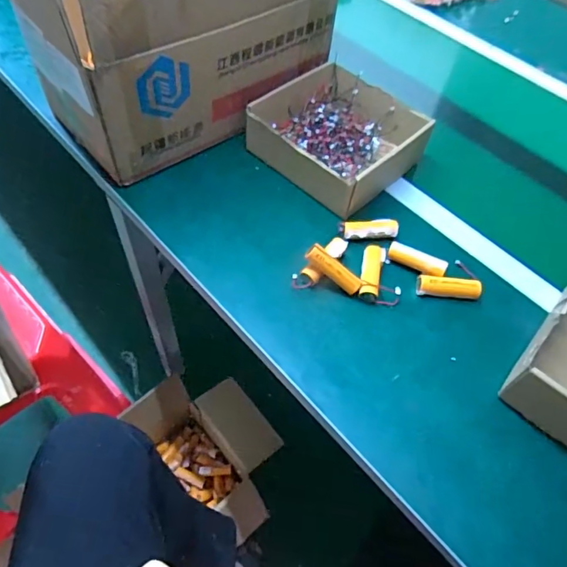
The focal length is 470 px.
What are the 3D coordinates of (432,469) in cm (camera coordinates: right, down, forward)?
(14.2, 17.7, 44.2)

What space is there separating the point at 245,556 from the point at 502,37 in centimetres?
125.0

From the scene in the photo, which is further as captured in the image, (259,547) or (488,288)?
(259,547)

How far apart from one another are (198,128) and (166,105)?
0.232 ft

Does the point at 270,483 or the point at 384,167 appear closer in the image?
the point at 384,167

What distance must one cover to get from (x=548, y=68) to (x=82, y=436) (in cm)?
106.7

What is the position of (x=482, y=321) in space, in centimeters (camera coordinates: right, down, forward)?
(23.3, 4.5, 54.7)

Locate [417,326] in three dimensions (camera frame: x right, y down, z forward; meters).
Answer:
(0.154, 0.049, 0.538)

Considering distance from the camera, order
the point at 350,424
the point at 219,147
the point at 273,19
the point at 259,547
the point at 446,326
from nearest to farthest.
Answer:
the point at 350,424
the point at 446,326
the point at 273,19
the point at 219,147
the point at 259,547

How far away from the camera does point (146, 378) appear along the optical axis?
4.236ft

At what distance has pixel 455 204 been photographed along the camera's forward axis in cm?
90.6

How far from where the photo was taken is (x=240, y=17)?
55.7 cm

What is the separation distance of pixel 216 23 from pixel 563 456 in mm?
590

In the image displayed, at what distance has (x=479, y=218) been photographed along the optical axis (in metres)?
0.894

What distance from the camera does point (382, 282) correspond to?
0.565m

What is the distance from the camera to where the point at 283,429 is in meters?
1.031

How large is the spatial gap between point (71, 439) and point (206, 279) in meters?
0.283

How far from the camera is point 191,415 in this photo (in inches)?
44.49

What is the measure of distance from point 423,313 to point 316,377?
15.6 cm

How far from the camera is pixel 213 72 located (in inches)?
23.29

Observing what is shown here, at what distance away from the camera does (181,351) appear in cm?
117.9

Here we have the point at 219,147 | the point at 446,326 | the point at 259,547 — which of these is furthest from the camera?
the point at 259,547

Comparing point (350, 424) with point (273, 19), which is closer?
point (350, 424)
